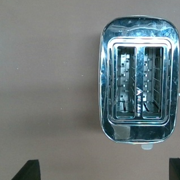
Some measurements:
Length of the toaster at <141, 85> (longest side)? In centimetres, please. Around 24.6 centimetres.
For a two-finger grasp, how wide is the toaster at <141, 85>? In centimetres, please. Around 15.2 centimetres.
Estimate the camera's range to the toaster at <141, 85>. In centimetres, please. Around 41.7 centimetres.
